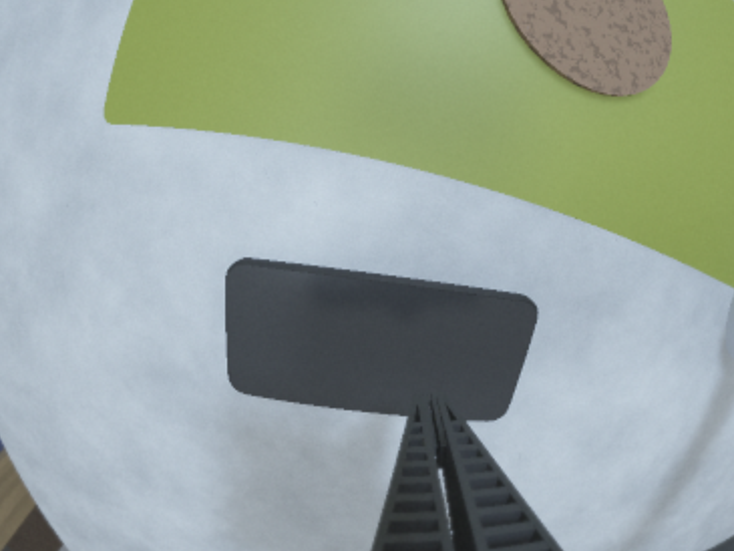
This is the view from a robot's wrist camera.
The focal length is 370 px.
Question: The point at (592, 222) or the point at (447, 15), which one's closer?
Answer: point at (447, 15)

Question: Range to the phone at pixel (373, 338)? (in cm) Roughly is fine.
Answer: 17

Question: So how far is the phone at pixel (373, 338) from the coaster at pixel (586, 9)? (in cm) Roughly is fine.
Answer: 20

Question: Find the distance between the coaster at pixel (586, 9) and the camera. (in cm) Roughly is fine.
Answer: 13

